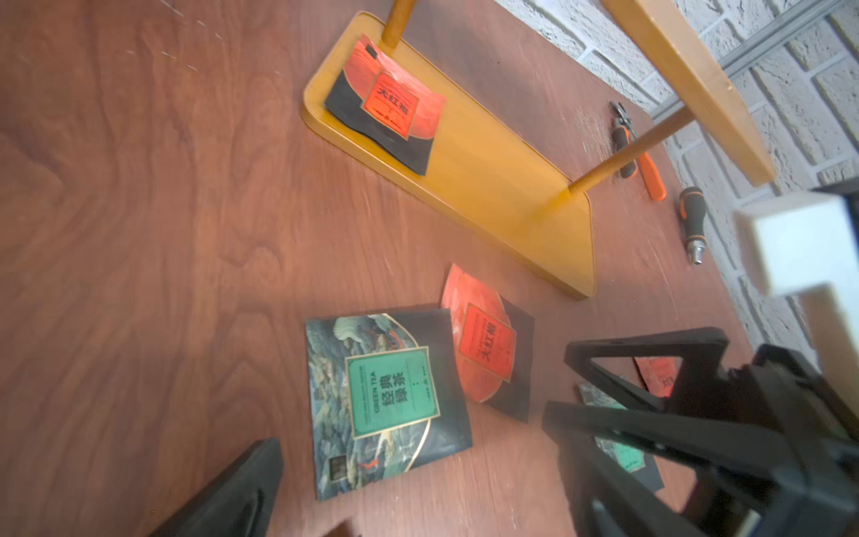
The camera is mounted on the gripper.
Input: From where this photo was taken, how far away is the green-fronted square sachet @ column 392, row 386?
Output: 16.9 centimetres
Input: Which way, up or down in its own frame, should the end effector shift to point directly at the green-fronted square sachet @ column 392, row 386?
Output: down
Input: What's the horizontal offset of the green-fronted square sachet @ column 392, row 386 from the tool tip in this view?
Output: 1.7 centimetres to the left
